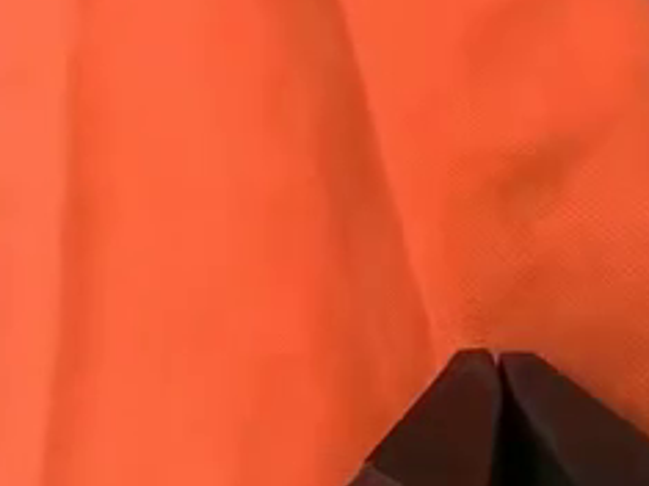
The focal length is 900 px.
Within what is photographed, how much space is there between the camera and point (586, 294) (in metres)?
0.119

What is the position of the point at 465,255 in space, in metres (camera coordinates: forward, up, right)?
(0.130, -0.002, 0.021)

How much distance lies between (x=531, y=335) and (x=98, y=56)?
11.3cm

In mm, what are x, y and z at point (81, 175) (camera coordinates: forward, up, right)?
(181, 13, -47)

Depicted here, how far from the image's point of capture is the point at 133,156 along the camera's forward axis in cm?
17.6

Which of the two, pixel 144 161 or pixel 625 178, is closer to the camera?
pixel 625 178

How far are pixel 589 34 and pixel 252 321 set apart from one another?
0.071 m

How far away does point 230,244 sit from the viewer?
6.26 inches

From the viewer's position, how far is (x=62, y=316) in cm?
17.2

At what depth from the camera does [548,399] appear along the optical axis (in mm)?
88

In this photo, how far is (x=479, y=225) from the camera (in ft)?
0.425

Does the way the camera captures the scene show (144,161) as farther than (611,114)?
Yes

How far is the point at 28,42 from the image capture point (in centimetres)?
20.2

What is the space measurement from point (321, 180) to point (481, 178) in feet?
0.105

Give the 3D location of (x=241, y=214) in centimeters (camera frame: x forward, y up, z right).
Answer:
(15.9, 0.5, -1.4)

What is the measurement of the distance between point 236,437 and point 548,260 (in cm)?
5.9

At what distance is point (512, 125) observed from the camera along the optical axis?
0.432ft

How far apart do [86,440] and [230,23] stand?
81 millimetres

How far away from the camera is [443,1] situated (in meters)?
0.146
